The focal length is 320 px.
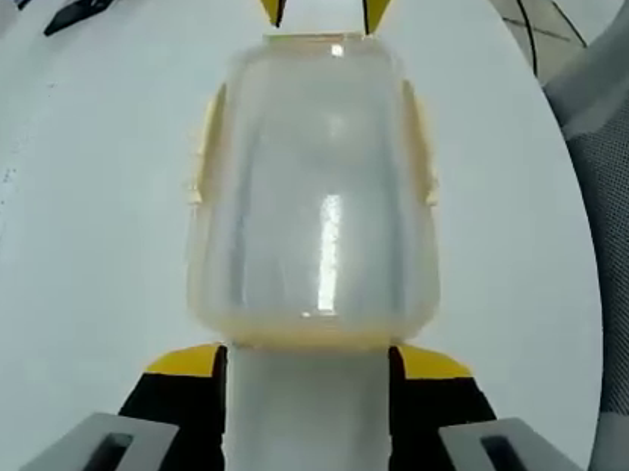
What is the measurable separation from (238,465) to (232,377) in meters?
0.060

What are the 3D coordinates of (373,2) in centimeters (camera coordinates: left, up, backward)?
(-3.8, 14.5, -16.1)

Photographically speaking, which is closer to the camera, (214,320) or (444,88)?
(214,320)

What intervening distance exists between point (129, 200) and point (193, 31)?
216 mm

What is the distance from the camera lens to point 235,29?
11.25 inches

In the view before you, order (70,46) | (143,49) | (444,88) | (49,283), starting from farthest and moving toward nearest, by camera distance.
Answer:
(70,46) → (143,49) → (444,88) → (49,283)

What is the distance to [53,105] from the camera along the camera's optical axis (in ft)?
0.886

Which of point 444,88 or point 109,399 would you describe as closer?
point 109,399

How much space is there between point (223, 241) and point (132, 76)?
0.244m

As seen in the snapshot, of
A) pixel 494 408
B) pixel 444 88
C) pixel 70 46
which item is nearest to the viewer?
pixel 494 408

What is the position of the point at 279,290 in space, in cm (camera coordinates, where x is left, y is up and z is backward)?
(1.8, -2.8, -16.1)

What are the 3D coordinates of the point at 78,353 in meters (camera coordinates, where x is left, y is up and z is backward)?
(0.174, -0.094, -0.180)

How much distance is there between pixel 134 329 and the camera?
0.187 meters

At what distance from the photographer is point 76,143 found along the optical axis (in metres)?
0.245

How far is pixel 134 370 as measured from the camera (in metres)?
0.178

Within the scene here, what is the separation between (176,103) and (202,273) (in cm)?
16.4

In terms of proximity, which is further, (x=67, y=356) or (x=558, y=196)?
(x=558, y=196)

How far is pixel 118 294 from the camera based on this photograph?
0.195 m

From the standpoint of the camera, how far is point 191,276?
0.194 meters

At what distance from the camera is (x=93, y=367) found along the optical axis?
17.7cm

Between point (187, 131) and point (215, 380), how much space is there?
21.3 centimetres

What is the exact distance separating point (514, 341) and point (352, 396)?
112mm

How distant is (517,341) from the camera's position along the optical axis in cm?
17.5
